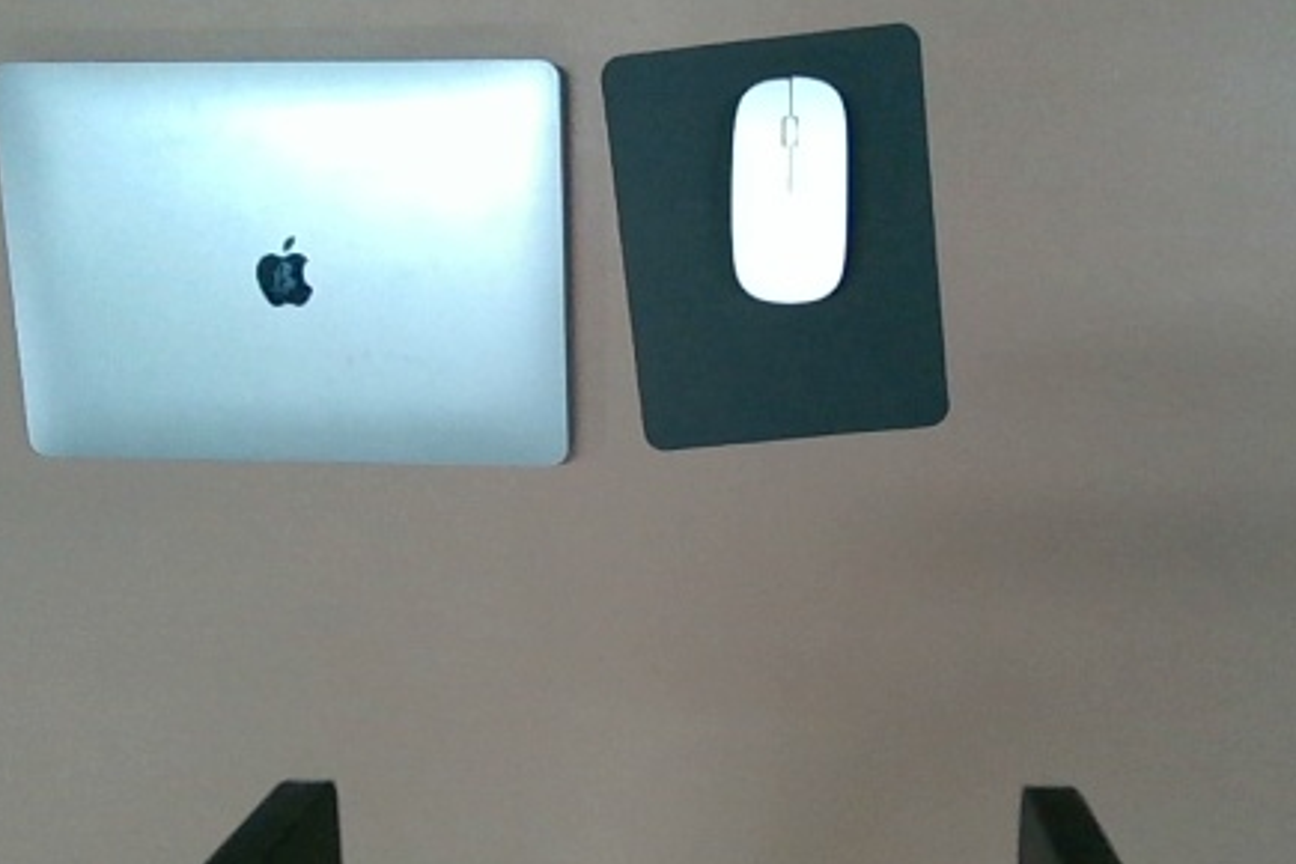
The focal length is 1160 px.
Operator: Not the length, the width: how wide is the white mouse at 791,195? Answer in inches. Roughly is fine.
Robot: approximately 2 inches
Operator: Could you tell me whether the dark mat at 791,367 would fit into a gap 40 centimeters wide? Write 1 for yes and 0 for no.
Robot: 1
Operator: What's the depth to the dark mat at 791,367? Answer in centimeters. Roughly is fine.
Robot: approximately 62 centimeters
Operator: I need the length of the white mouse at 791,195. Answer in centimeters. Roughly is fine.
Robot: approximately 11 centimeters
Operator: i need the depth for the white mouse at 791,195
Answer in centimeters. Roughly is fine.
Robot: approximately 58 centimeters
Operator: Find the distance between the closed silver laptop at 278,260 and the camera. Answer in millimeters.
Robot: approximately 612 millimeters
